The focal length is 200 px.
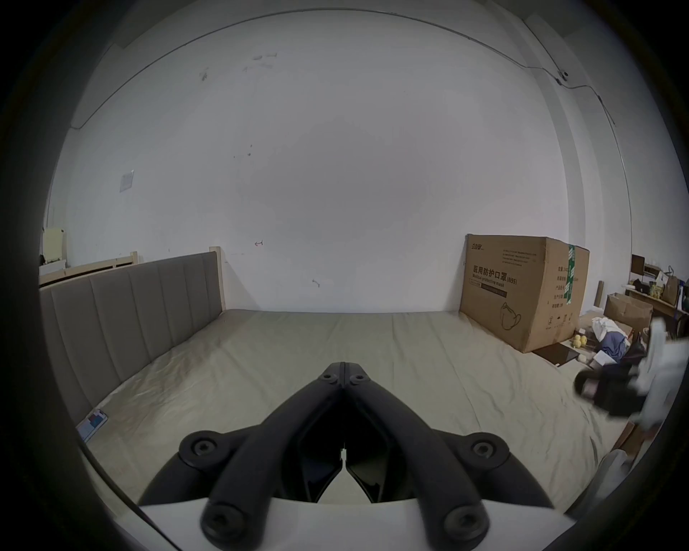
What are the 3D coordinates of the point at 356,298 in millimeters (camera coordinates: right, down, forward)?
(65, 132, 1172)

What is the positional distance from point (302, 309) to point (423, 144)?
4.119ft

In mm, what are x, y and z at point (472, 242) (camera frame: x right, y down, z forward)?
(779, -208, 1082)

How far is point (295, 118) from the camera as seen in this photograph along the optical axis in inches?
37.70

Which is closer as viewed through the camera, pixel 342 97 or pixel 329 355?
pixel 329 355

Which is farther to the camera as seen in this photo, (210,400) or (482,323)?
(482,323)

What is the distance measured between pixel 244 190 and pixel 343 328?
3.110ft

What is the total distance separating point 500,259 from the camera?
0.83 metres

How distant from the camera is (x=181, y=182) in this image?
971mm

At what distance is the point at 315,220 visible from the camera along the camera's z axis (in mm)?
1082

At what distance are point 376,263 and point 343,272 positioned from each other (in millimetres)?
195

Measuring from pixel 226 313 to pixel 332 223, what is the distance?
80.3cm

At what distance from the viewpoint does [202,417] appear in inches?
13.36

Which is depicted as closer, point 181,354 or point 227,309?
point 181,354

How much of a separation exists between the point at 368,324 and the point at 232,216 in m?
0.98

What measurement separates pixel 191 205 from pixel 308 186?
30.58 inches

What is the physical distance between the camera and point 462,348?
718 mm

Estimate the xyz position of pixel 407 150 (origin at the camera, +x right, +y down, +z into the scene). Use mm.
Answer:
(369, -751, 1026)

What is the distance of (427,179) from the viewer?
1063mm

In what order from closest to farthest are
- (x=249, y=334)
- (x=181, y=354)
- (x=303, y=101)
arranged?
1. (x=181, y=354)
2. (x=249, y=334)
3. (x=303, y=101)

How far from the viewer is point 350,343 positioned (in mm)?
799

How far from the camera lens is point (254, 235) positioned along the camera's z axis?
1077mm

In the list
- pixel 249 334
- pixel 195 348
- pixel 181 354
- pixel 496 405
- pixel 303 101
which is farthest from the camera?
pixel 303 101
